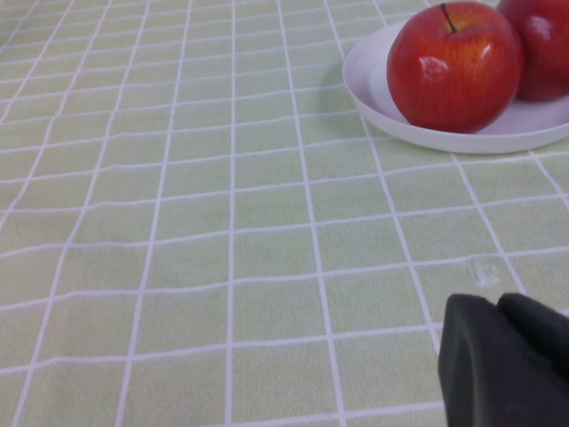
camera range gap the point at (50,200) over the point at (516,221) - 0.07 m
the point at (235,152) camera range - 0.38 m
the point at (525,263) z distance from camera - 0.28 m
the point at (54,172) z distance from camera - 0.39 m
